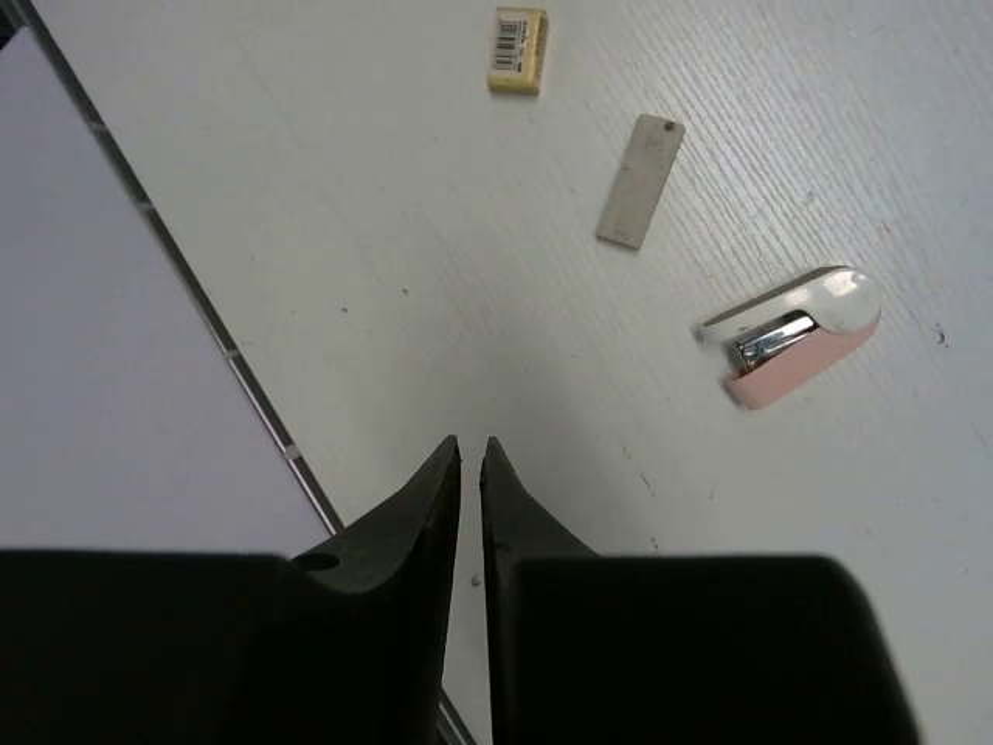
beige eraser pixel = (520, 47)
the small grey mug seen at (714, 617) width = small grey mug not visible
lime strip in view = NO
the grey strip seen at (640, 182) physical width = 0.021 m
